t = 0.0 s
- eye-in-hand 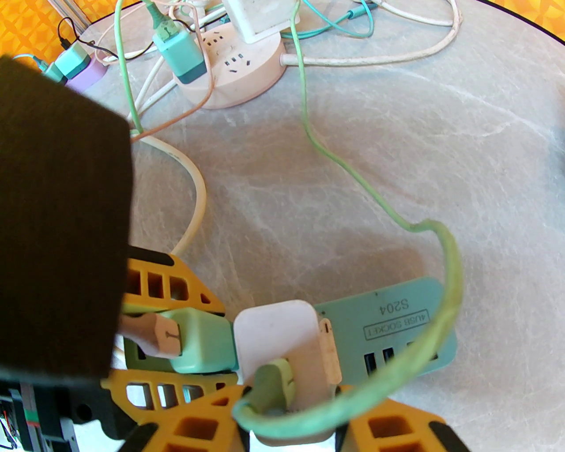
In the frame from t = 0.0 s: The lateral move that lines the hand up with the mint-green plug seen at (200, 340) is 0.033 metres to the left.
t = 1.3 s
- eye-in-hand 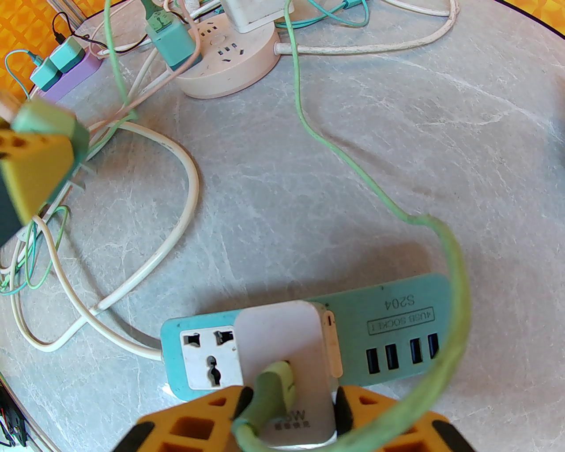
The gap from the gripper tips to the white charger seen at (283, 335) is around 0.021 metres.
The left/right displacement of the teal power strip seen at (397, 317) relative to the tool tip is 0.050 metres to the right.
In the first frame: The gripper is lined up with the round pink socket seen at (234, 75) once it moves 0.041 metres to the left and 0.108 metres up.
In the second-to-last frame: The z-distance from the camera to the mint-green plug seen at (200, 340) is 0.100 metres.
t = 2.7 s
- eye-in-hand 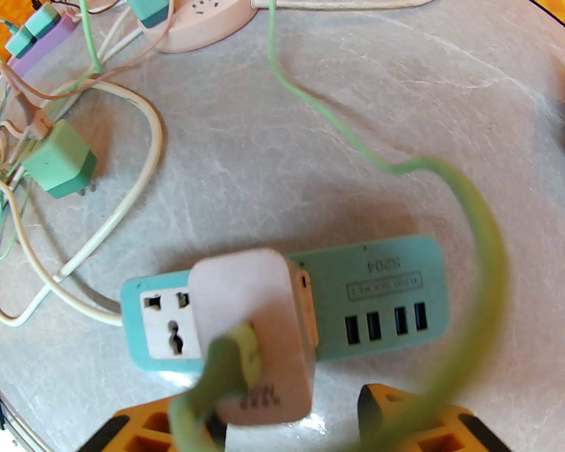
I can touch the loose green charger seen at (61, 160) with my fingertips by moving 0.135 metres to the left, 0.069 metres up and 0.080 metres forward.
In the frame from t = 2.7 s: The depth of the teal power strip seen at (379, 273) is 0.119 metres.
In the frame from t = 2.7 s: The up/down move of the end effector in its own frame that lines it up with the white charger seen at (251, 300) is 0.038 metres up.
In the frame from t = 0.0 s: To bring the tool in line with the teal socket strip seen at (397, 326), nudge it right.
